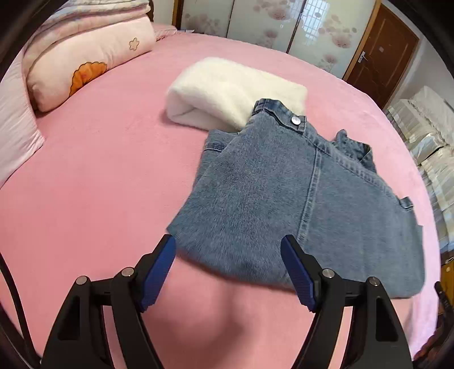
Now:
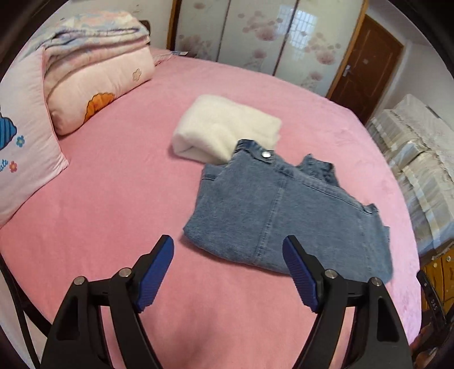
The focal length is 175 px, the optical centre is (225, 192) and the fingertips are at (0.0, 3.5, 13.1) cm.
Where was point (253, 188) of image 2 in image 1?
[280, 165]
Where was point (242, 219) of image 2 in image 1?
[266, 212]
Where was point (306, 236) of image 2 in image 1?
[351, 239]
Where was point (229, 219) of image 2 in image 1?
[246, 212]
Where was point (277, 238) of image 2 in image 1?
[317, 242]
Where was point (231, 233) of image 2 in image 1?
[248, 236]
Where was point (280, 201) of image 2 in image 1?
[317, 187]
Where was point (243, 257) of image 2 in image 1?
[267, 276]
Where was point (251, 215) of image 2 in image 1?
[279, 206]
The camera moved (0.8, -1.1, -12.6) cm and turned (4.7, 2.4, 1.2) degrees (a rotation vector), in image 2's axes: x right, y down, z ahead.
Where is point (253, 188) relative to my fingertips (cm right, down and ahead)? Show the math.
Match in image 1: (280, 165)
Lens distortion: too large to triangulate
Estimated depth ~ 36.4 cm
Right of the camera ~ 5.9 cm
Down from the camera ~ -0.7 cm
From the fingertips = (right, down, depth) - fingertips = (5.9, -0.7, 36.4) - (0.0, 3.5, 13.1) = (5.9, -4.2, 23.3) cm
Between the fingers? no
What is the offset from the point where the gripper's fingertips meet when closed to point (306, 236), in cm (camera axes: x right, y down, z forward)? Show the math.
Match in image 1: (351, 239)
Lens distortion: too large to triangulate
Estimated depth ~ 32.7 cm
Right of the camera ~ 16.8 cm
Down from the camera ~ 9.3 cm
From the fingertips = (right, down, depth) - fingertips = (16.8, 9.3, 32.7) - (0.0, 3.5, 13.1) = (16.8, 5.8, 19.6) cm
Between the fingers? no
